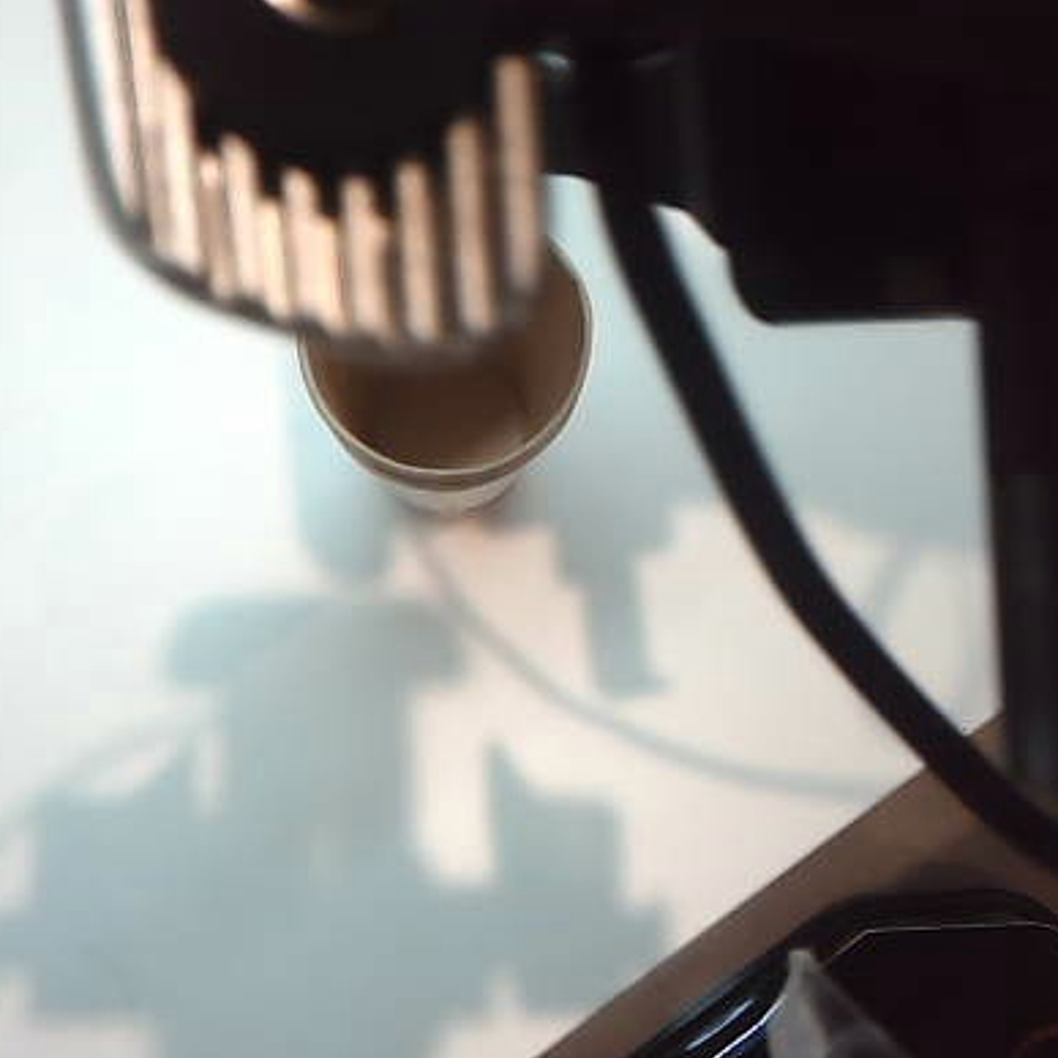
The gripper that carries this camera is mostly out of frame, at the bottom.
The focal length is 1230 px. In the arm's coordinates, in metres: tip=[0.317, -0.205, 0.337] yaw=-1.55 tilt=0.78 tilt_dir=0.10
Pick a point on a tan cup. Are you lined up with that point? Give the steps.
Tan cup: pixel (445, 434)
Going straight down, the gripper lands at: (454, 906)
Offset right in the picture ~ -0.004 m
Offset up in the picture ~ 0.148 m
Picture right, in the arm's axes = (cos(yaw), sin(yaw)) = (cos(-1.55), sin(-1.55)) = (0.021, -1.000)
Picture up, in the arm's axes = (-sin(yaw), cos(yaw)) = (1.000, 0.021)
Move = offset right * picture right + offset up * picture up = -0.004 * (0.021, -1.000) + 0.148 * (1.000, 0.021) = (0.148, 0.007) m
New position = tip + move = (0.317, -0.205) + (0.148, 0.007) = (0.465, -0.198) m
Length of the move = sqrt(0.148**2 + 0.007**2) = 0.148 m
Lined up (within 0.02 m)? 0.148 >= 0.02, so no
